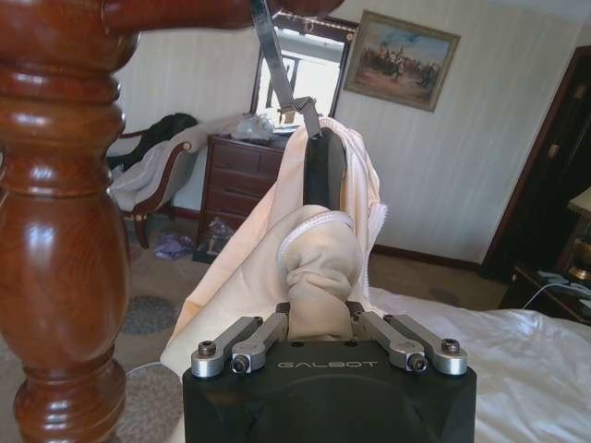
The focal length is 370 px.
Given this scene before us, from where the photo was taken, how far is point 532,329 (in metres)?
1.543

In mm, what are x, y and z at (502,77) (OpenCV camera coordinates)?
(1737, -1261, 3059)

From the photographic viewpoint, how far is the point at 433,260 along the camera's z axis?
3.623 metres

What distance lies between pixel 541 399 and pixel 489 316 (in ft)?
1.652

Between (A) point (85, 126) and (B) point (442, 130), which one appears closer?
(A) point (85, 126)

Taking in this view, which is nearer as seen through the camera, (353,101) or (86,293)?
(86,293)

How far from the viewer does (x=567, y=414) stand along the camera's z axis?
107.5 cm

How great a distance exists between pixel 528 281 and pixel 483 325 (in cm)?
93.5

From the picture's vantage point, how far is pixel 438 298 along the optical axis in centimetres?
297.5

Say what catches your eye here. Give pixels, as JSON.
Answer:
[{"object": "clothes hanger", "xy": [322, 171]}]

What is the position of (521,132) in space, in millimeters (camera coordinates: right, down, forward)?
(1994, -841, 3223)

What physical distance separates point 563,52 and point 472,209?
147.3 cm

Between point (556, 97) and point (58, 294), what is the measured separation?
12.717ft

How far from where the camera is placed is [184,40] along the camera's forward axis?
9.563ft

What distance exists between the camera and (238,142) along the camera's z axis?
8.963 ft

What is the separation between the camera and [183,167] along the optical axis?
2733mm

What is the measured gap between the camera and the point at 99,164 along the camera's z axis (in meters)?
0.225

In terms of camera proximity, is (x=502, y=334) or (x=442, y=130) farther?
(x=442, y=130)
